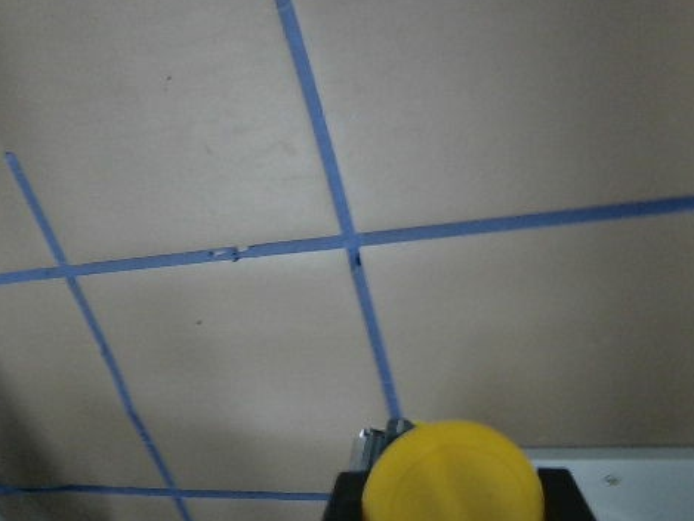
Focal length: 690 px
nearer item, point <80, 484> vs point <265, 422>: point <265, 422>
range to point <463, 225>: 449 millimetres
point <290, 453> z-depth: 608 millimetres
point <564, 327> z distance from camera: 464 millimetres
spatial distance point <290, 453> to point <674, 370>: 326 millimetres
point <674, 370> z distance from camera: 455 millimetres
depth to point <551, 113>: 396 millimetres
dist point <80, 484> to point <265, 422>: 251 millimetres
